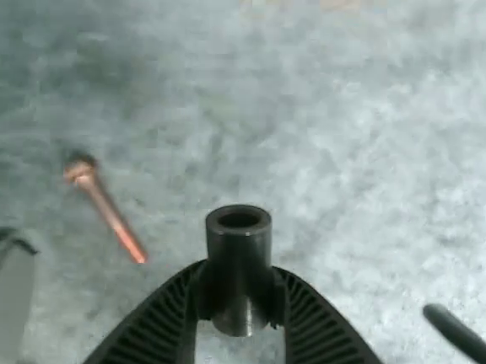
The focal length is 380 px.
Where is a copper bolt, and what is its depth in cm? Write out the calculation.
Position in the image: (80, 172)
Edge pixels: (72, 162), (139, 243)
Size in pixels = √((139 − 72)² + (243 − 162)²) = 105 px
True size ≈ 6.2 cm
Distance from the camera = focal length × true size / size in pixels = 380 × 6.2 / 105 = 22.4 cm
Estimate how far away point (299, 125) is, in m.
0.21
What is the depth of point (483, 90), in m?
0.20
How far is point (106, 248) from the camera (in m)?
0.24
